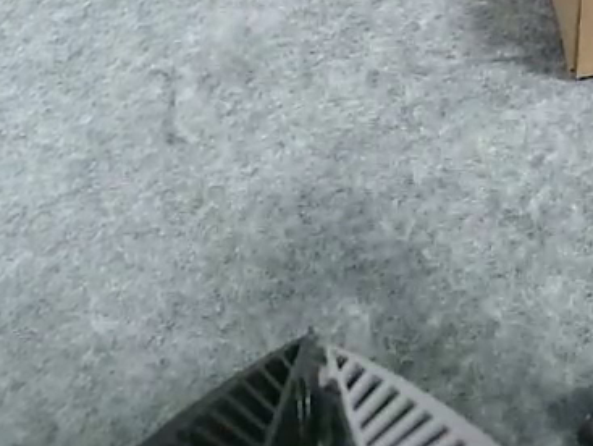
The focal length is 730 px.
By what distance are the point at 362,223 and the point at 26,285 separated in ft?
0.373

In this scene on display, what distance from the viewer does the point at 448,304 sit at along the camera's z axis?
0.663 ft

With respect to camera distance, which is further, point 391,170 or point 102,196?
point 102,196

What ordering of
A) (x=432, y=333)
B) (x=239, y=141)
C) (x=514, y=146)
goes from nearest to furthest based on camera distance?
1. (x=432, y=333)
2. (x=514, y=146)
3. (x=239, y=141)

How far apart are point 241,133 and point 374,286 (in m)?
0.086

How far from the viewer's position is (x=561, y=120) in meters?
0.231

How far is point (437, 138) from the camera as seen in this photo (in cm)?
24.1

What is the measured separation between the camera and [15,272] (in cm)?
25.5

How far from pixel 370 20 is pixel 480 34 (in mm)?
45

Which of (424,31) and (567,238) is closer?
(567,238)

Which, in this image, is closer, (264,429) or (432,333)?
(264,429)

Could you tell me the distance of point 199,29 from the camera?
0.312 metres

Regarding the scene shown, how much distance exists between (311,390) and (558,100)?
15.8 centimetres

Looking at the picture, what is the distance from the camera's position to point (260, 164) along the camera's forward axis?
25.5 centimetres

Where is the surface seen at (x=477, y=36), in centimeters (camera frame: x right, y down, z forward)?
(6.7, -6.9, 26.5)

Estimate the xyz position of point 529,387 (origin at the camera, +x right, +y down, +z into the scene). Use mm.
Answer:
(59, 42, 182)

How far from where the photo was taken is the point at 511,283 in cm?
20.1

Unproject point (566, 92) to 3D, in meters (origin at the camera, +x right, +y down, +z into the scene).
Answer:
(0.090, -0.043, 0.237)

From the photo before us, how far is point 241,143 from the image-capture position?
0.867ft

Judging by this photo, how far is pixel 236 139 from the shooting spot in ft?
0.873

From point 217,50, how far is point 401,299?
14.4cm

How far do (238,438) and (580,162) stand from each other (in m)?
0.158

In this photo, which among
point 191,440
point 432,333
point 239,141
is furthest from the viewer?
point 239,141
